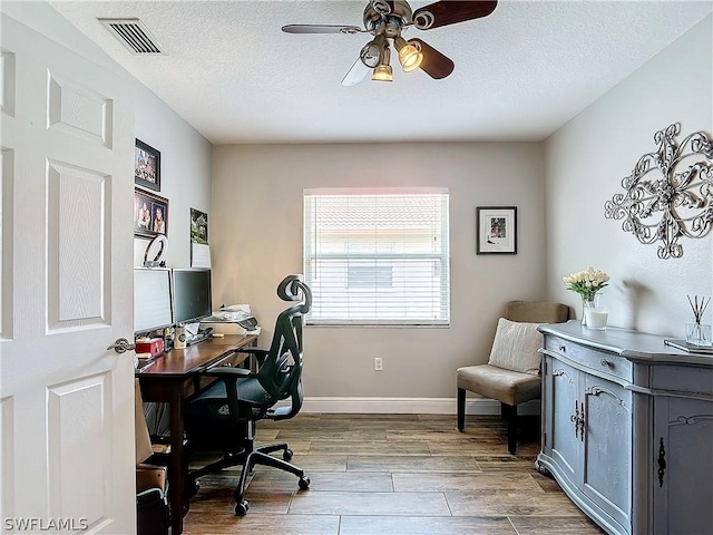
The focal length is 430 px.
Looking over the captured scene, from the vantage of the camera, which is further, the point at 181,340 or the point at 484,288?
the point at 484,288

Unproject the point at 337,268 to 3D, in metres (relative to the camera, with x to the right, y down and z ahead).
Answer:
(-0.17, 0.00, 3.82)

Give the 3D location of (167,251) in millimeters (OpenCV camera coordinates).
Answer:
(-1315, -112, 2967)

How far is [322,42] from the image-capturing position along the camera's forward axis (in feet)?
7.04

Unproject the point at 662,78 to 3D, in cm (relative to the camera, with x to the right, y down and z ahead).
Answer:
(161, -100, 225)

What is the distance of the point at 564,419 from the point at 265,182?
293cm

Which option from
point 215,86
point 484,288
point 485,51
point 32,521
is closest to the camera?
point 32,521

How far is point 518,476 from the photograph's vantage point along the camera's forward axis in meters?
2.62

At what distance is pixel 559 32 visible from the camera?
6.77 feet

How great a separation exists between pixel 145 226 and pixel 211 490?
1637 mm

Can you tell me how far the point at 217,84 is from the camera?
2.60 metres

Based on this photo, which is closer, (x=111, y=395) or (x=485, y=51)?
(x=111, y=395)

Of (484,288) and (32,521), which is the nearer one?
(32,521)

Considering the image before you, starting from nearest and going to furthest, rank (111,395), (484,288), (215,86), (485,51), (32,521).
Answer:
(32,521)
(111,395)
(485,51)
(215,86)
(484,288)

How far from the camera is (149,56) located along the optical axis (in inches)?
89.0

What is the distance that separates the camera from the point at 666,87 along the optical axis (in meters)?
2.22

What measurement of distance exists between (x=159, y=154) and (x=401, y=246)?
2044 mm

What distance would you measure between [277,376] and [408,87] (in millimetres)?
1908

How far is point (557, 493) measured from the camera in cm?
242

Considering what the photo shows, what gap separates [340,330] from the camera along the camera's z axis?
3.79 m

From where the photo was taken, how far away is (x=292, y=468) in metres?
2.47

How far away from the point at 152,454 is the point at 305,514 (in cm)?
83

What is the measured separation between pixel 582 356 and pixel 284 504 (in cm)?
177
